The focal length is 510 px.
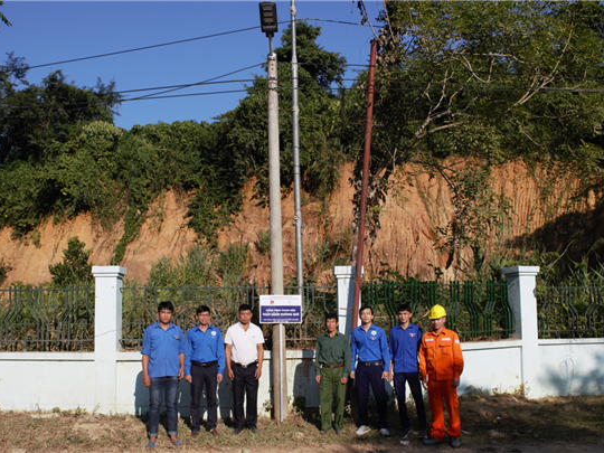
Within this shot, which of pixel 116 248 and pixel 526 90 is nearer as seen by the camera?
pixel 526 90

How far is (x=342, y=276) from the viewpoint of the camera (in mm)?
7421

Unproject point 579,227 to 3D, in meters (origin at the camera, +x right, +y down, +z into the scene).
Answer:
(9.98, 0.04, 18.20)

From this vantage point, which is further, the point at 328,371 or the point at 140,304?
the point at 140,304

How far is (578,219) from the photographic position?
18296 mm

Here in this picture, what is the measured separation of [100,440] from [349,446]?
3061 mm

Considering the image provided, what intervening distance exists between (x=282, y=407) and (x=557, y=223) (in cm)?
1512

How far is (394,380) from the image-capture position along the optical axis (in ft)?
21.2

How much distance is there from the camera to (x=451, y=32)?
9630 mm

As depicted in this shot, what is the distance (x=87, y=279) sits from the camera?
15226 millimetres

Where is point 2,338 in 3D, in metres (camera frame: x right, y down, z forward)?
(-4.53, 1.69, 7.88)

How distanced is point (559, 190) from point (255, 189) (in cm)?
1111

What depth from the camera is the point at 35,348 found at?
7885mm

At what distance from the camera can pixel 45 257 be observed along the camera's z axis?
18.6m

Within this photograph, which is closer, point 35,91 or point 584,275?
point 584,275

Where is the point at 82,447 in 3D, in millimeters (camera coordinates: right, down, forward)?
(-2605, 2627, 6154)

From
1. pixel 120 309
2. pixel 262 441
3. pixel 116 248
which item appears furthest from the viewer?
pixel 116 248

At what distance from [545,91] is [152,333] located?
9350mm

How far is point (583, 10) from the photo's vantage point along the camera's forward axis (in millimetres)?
9948

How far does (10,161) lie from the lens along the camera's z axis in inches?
831

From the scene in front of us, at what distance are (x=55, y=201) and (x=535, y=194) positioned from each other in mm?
17608

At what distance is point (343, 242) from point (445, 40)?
25.5 ft

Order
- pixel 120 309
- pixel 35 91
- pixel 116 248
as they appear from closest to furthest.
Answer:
1. pixel 120 309
2. pixel 116 248
3. pixel 35 91
